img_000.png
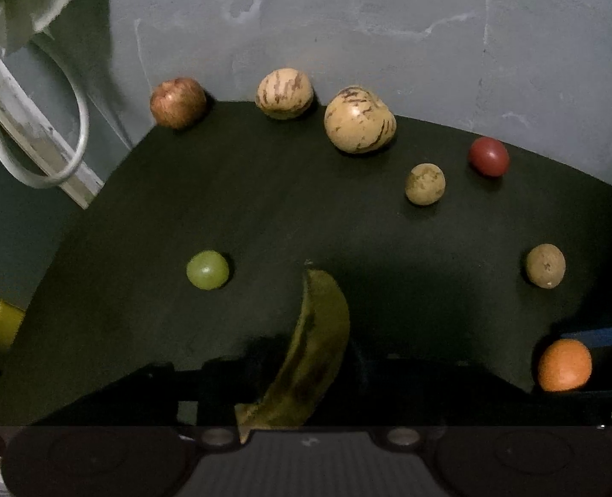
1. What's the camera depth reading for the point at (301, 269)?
~7.9 inches
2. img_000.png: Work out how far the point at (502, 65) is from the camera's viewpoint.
~6.7 inches
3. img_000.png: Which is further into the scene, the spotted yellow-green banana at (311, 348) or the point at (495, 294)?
The point at (495, 294)
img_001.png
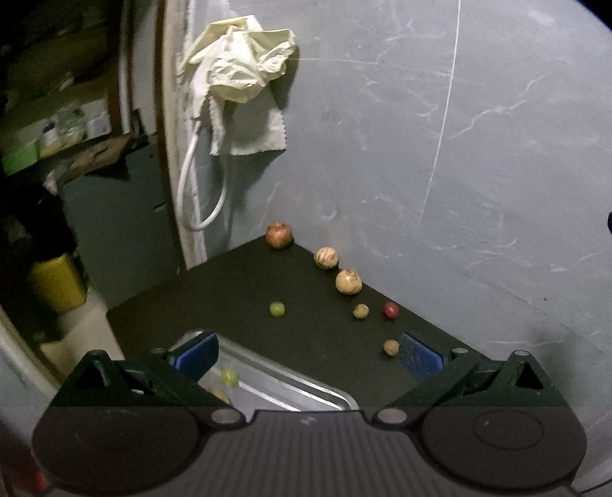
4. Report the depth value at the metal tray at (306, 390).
~15.5 inches
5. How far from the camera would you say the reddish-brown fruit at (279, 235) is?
~25.8 inches
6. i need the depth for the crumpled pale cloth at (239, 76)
~16.8 inches
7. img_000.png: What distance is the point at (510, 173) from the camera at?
~8.0 inches
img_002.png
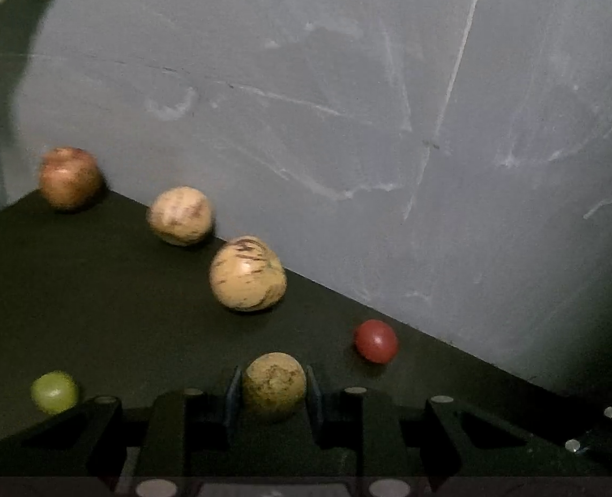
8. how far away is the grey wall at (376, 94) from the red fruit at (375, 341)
~6.3 inches
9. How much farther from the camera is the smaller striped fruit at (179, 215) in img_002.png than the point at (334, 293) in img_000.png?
5.3 inches
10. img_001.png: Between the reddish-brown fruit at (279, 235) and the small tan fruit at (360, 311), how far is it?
~10.5 inches
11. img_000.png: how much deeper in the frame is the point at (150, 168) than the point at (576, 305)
~6.2 inches
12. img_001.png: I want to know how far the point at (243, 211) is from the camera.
~32.3 inches
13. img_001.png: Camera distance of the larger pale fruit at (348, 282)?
~21.6 inches
